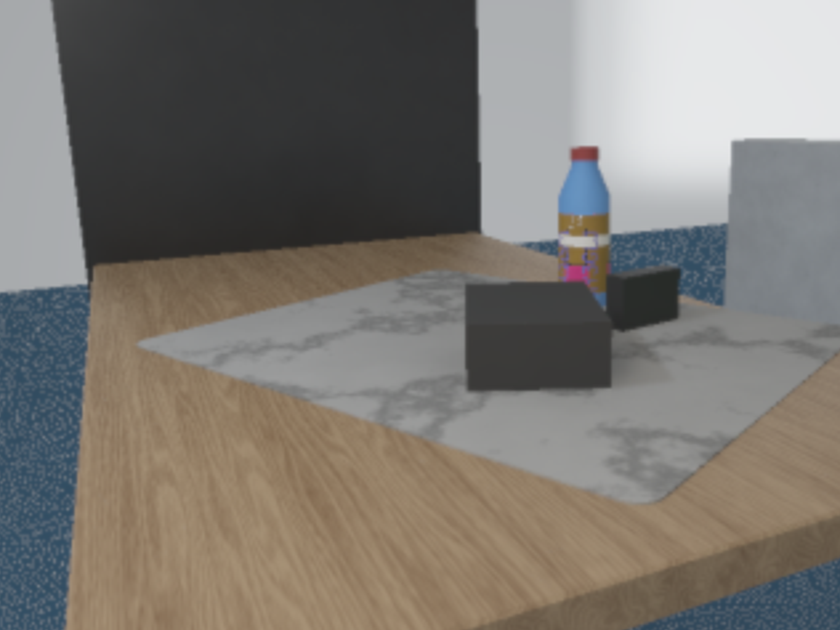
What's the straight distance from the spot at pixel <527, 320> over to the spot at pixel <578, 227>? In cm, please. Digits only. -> 25
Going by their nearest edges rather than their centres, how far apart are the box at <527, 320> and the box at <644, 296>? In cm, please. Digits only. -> 4
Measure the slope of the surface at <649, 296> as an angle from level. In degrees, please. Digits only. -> 90
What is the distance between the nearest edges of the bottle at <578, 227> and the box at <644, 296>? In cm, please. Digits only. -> 6
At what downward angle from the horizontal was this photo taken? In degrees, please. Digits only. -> 14
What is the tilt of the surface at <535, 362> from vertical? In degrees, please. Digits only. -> 0
